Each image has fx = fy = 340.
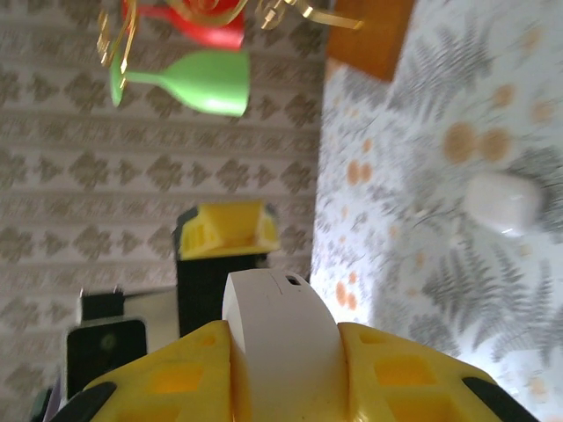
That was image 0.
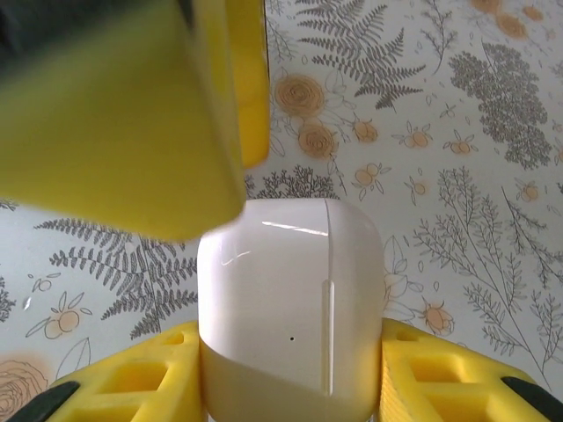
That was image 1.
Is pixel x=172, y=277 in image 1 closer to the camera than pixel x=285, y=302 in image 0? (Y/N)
N.

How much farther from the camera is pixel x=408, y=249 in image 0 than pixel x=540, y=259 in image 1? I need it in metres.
0.159 metres.

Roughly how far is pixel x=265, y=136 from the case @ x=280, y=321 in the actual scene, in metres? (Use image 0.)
Around 0.662 metres.

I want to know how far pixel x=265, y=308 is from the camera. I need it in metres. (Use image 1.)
Around 0.074 metres.

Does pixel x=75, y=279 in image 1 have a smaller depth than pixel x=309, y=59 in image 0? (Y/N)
Y.

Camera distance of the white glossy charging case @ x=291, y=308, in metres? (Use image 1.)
Around 0.073 metres.

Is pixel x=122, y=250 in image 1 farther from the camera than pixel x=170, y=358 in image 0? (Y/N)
Y.

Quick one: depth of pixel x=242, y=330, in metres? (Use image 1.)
Around 0.074 metres.

